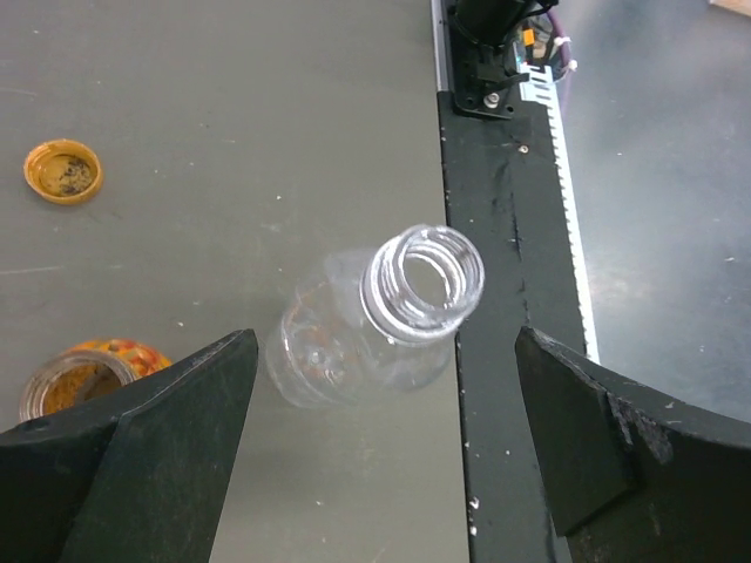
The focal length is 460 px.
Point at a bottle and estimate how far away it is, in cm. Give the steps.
Pixel: (364, 334)
Opposite edges: (352, 251), (400, 392)
Size in pixels = √((400 − 352)² + (392 − 251)²) = 149 px
Actual size ≈ 10.8 cm
Distance = focal length × actual size ÷ size in pixels = 460 × 10.8 ÷ 149 = 33.3 cm
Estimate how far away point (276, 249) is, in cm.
32.3
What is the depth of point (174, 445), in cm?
9.5
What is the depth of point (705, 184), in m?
0.486
